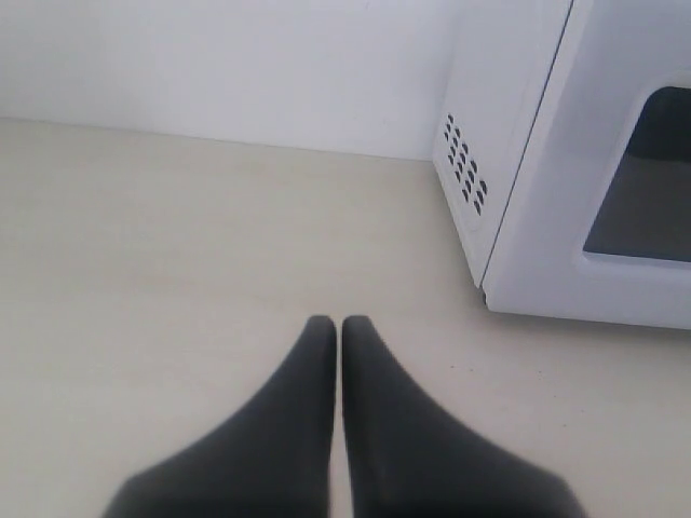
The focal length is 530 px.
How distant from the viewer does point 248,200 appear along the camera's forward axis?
0.542 metres

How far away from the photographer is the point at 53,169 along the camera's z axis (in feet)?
1.802

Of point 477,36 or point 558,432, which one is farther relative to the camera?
point 477,36

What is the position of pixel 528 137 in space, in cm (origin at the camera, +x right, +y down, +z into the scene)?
(12.3, -6.5, 35.6)

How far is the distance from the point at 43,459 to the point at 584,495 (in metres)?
0.298

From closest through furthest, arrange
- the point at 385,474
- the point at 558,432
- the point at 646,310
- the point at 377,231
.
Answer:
1. the point at 385,474
2. the point at 558,432
3. the point at 646,310
4. the point at 377,231

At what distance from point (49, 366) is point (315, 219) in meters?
0.263

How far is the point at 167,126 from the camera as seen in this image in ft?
2.097

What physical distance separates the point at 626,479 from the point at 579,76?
23.7cm

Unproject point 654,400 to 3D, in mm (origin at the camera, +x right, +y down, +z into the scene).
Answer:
(215, 115, 371)

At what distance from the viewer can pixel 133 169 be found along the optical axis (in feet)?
1.862

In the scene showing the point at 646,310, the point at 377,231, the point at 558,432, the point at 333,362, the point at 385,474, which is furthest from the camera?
the point at 377,231

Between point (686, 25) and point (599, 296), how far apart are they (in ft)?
0.653

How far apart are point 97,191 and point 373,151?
0.311 meters

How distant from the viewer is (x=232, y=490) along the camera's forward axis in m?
0.052

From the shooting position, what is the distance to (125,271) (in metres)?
0.426

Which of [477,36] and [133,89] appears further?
[133,89]

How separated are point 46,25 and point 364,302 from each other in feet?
1.491

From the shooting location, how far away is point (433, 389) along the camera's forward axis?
14.09 inches

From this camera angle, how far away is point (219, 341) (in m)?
0.373

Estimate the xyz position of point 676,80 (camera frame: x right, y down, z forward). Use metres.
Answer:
(0.190, -0.088, 0.306)

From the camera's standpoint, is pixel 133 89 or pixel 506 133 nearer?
pixel 506 133

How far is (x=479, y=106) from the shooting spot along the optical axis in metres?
0.469
